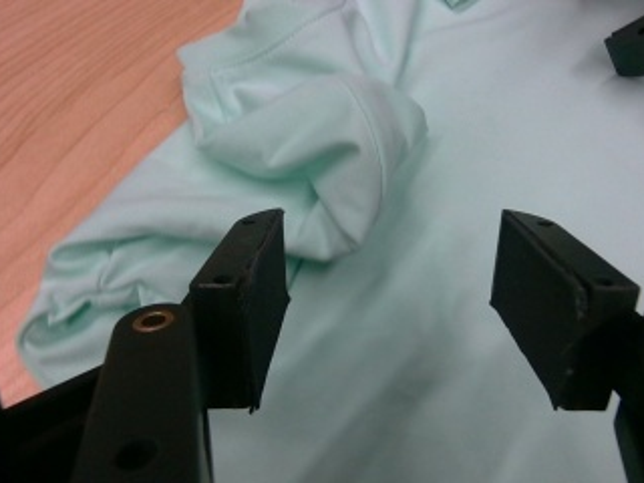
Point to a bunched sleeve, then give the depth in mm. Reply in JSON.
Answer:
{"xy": [318, 141], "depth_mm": 117}

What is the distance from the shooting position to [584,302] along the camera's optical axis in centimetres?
6.7

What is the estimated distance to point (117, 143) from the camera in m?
0.158

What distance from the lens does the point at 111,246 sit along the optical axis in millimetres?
119

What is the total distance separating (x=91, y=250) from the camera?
119 mm

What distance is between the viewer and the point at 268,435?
0.389ft

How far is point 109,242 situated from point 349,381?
0.243ft

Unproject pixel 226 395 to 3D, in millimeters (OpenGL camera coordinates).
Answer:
(-16, -27, -77)

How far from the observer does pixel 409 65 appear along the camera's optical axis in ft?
0.562

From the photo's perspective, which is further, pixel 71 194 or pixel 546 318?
pixel 71 194

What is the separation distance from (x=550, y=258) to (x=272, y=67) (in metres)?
0.112

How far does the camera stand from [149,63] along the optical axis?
173 mm

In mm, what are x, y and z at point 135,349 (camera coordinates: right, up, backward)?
(-27, -16, -65)

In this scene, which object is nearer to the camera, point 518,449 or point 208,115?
point 518,449

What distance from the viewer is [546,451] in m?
0.115

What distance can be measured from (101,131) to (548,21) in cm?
18.9

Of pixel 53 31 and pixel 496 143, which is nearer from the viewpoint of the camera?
pixel 496 143

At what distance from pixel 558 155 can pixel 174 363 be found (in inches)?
5.91
